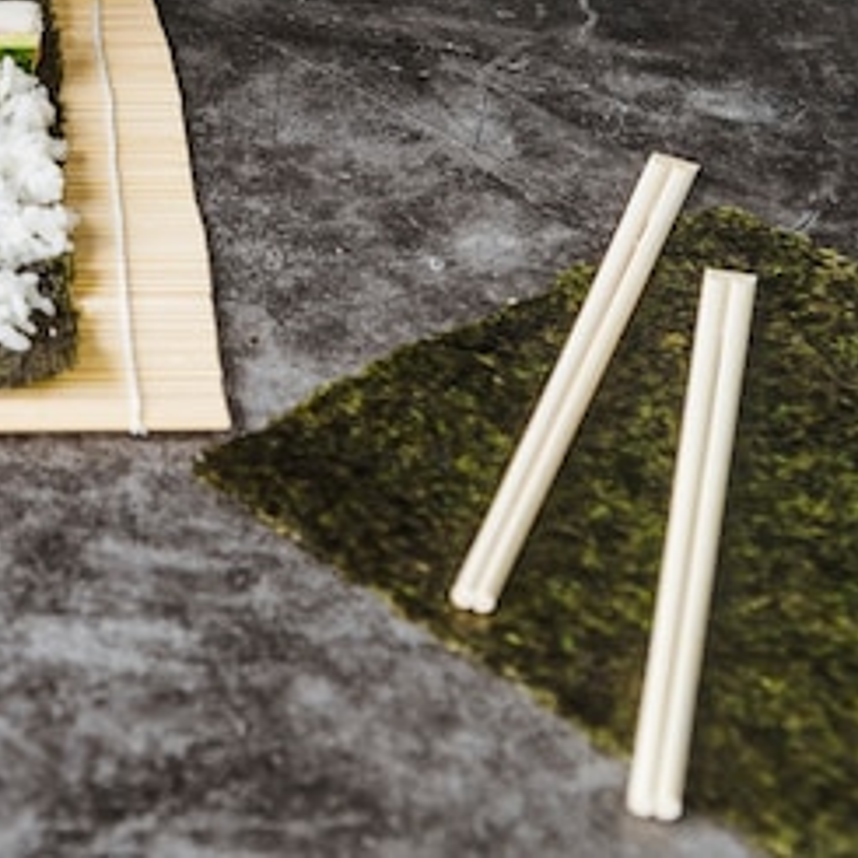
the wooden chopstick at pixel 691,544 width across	10 mm
